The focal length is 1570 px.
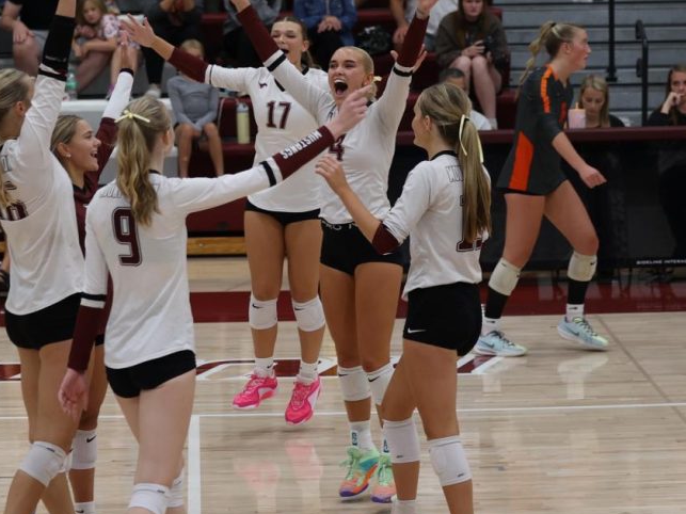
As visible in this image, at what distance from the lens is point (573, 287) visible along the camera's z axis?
10.8m

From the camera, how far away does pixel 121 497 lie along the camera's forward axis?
25.3 ft

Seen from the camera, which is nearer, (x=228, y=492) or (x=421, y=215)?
(x=421, y=215)

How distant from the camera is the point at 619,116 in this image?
605 inches

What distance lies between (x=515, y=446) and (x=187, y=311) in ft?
10.6

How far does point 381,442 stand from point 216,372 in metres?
2.18

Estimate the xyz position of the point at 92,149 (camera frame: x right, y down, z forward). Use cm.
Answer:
(-105, -45, 655)

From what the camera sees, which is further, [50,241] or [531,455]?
[531,455]

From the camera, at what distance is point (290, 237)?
8721 mm

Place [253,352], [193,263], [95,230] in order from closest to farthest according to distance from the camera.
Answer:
[95,230] → [253,352] → [193,263]

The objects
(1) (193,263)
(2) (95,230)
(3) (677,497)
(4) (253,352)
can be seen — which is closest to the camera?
(2) (95,230)

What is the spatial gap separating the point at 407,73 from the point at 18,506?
2.65 metres

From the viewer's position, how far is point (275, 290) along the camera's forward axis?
352 inches

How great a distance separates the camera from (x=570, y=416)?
9179mm

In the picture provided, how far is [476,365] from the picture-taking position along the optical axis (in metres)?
10.5

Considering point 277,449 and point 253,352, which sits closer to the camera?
point 277,449

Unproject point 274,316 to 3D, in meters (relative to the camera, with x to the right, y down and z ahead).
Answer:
(-0.40, 0.34, 9.17)

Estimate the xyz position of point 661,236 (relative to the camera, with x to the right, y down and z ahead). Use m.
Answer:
(2.64, -0.17, 13.19)

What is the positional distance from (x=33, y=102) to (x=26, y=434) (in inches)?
126

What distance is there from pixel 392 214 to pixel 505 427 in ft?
9.86

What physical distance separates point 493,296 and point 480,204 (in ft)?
14.2

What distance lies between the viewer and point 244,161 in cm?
1471

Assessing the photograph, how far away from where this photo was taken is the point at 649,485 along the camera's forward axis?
7841 millimetres
